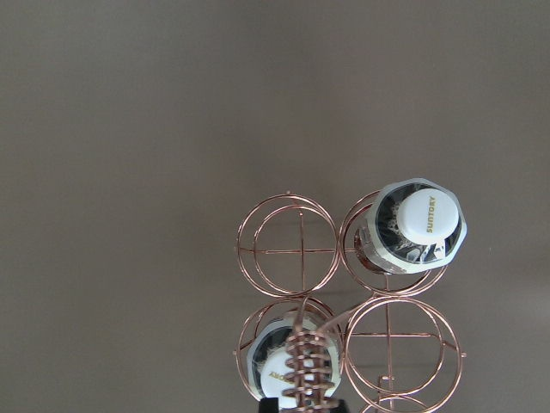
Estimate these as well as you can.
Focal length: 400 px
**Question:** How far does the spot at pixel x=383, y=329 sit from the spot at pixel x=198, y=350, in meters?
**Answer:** 0.234 m.

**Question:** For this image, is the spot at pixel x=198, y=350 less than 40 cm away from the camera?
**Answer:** Nope.

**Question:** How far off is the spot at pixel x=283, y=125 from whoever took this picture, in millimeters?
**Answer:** 527 mm.

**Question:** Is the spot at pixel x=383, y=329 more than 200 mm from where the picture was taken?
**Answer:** Yep.

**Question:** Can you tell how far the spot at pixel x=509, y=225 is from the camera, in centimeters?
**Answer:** 48.5 cm.

